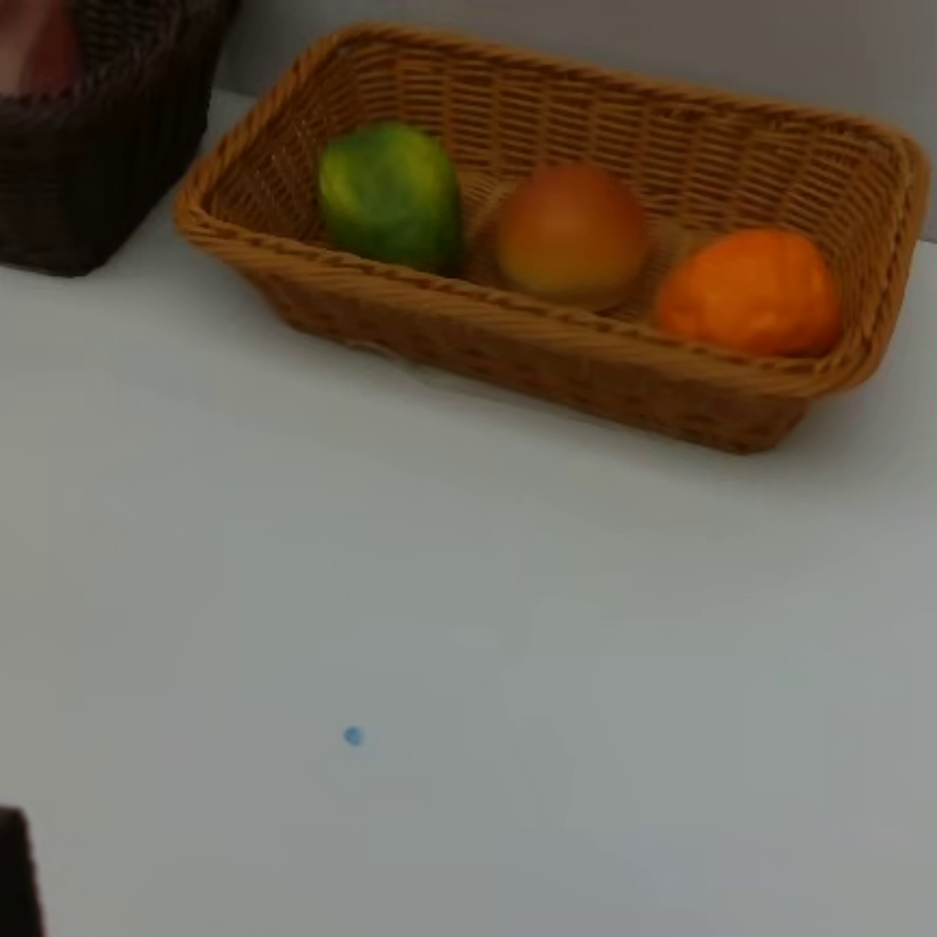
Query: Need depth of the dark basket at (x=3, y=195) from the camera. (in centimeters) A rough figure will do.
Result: Roughly 54 centimeters.
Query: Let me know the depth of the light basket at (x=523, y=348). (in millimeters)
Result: Around 515 millimeters.
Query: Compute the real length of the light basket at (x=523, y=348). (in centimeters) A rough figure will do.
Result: About 28 centimeters, I think.
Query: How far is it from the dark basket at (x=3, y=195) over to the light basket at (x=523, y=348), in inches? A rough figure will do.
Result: It's about 9 inches.
